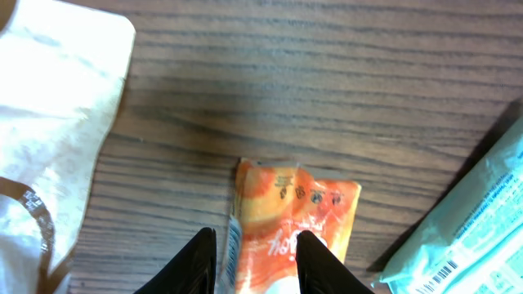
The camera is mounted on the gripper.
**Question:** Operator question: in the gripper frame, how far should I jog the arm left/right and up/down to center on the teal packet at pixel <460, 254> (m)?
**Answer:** Go 0.099 meters to the right and 0.031 meters down.

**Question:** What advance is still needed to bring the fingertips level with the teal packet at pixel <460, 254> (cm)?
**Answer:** Close to 2.4 centimeters.

